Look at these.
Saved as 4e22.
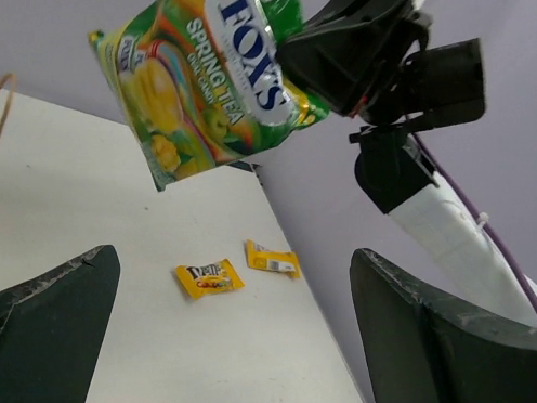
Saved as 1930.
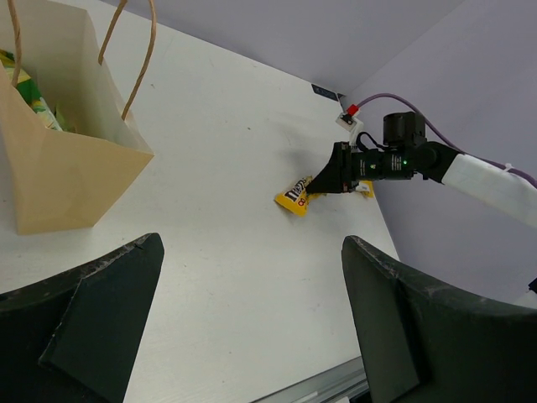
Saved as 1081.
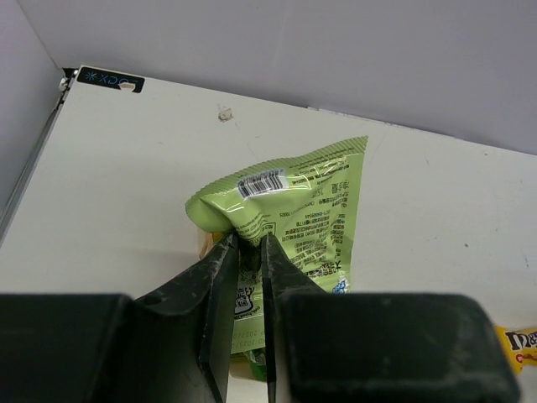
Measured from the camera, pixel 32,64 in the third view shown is 51.8cm away.
